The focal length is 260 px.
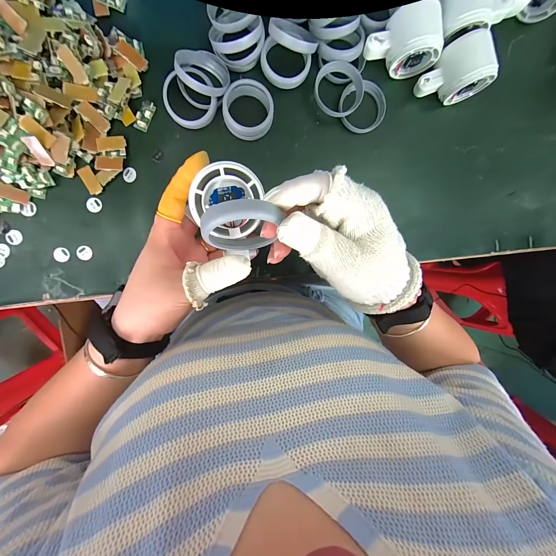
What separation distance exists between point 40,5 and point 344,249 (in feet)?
1.353

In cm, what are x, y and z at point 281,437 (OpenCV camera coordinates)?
(0.3, 11.1, 18.3)

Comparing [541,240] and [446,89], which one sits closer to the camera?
[446,89]

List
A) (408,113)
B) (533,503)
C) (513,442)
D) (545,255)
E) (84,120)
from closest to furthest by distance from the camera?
(533,503) → (513,442) → (84,120) → (408,113) → (545,255)

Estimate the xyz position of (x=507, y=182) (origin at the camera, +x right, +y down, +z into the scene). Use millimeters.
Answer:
(324, -134, 368)

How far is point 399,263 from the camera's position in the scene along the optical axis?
19.6cm

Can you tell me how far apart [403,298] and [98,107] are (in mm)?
374

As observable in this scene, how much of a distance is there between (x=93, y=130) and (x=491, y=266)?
964 millimetres

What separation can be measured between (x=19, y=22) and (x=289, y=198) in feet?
1.150

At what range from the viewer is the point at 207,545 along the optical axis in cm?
14.3

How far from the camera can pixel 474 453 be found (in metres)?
0.173

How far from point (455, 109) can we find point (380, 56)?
12.7cm

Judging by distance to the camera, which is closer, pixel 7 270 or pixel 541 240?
pixel 7 270

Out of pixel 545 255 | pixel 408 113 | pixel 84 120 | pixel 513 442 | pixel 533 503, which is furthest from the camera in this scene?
pixel 545 255

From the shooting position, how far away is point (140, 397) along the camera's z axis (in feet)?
0.660

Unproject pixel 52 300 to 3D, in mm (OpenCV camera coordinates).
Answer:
(-268, 27, 309)

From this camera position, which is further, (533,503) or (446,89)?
(446,89)

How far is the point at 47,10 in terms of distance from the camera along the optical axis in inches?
10.97

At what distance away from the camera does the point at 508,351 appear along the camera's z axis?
112.9 centimetres

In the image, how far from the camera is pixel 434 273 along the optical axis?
96.3cm

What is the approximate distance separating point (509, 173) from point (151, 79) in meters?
0.479

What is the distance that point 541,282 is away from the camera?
650 mm

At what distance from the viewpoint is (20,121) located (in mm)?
270
